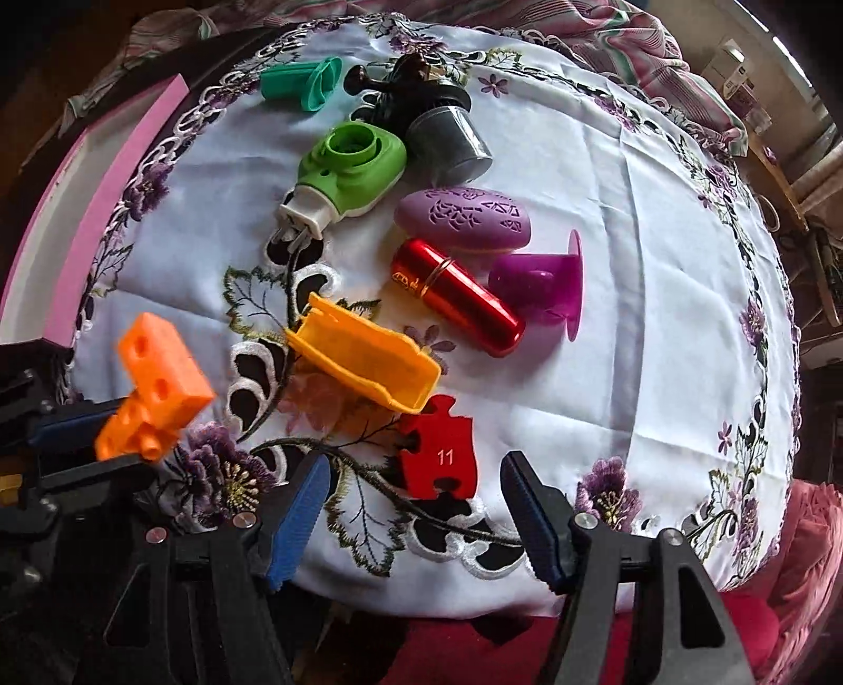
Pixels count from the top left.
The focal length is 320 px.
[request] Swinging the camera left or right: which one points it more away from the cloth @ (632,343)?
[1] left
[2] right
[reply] 1
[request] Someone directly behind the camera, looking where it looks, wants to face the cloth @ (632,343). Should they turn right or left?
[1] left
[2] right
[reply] 2
